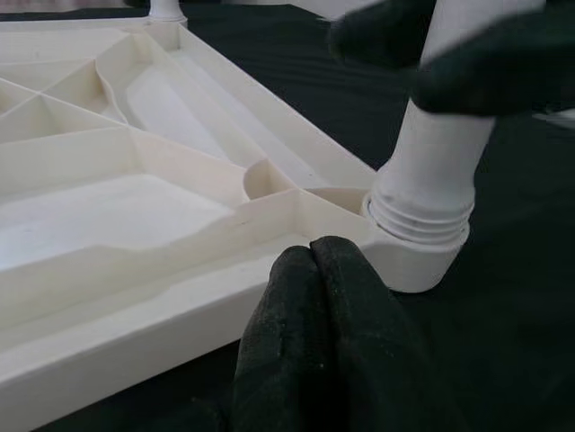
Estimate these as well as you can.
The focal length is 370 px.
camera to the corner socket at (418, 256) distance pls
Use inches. Around 6.4 in.
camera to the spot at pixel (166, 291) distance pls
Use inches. Around 5.9 in.
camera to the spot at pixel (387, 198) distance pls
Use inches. Around 6.3 in.
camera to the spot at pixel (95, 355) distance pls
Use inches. Around 4.8 in.
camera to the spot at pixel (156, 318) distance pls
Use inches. Around 5.1 in.
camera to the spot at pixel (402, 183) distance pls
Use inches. Around 6.1 in.
